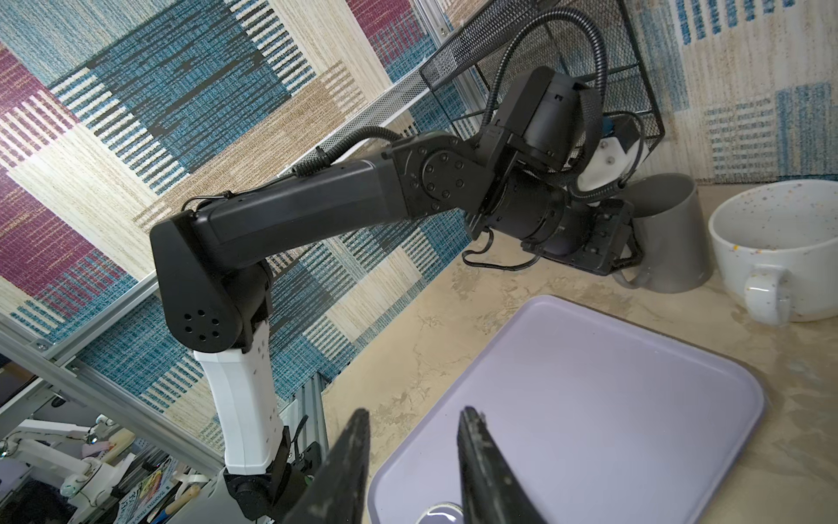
Operator: Is a small leftward camera yaw a good way to centre the lilac plastic tray at <621, 415>?
Robot: no
Operator: To put the gray mug dead centre, is aiming the camera a bit more to the left the correct fix?
Robot: no
Operator: Which vertical edge of the picture, right or left, is nearest to the lilac plastic tray at <621, 415>?
Robot: right
